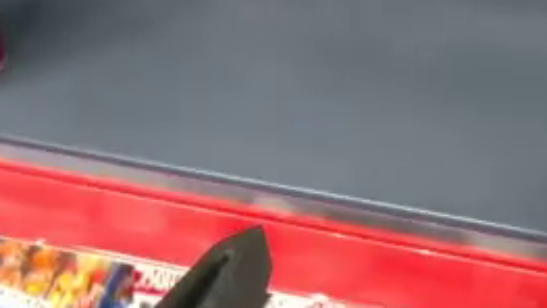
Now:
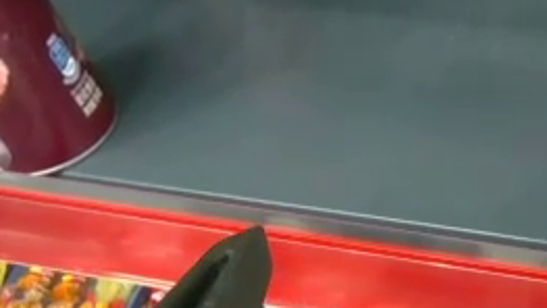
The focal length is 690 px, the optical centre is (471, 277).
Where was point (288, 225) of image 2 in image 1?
[271, 206]
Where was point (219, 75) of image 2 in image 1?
[206, 45]
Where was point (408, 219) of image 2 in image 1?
[400, 205]
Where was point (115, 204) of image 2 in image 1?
[94, 178]
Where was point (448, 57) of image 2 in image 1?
[446, 35]
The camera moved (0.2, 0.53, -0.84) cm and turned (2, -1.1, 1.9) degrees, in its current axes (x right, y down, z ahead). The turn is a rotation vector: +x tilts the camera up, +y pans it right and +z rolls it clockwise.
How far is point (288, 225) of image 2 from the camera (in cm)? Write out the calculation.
In image 1: (271, 206)
Lens distortion: small
With the camera's turn undone = (271, 206) rotated by (-2, 1.1, -1.9) degrees = (284, 237)
Disparity in y = 237 - 225 = 12 px
Pixels from centre = 237 - 277 = -40 px
Depth = (focal length * move down - pixels from centre * move ahead) / disparity = (690 * 0.53 - (-40) * (-0.84)) / 12 = (365.7 - 33.6) / 12 = 332.1 / 12 = 27.7 cm
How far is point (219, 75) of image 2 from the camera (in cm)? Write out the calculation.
In image 1: (206, 45)
Lens distortion: small
With the camera's turn undone = (206, 45) rotated by (-2, 1.1, -1.9) degrees = (217, 82)
Disparity in y = 82 - 75 = 7 px, too small to triangulate
Depth by eye ~ 34.6 cm
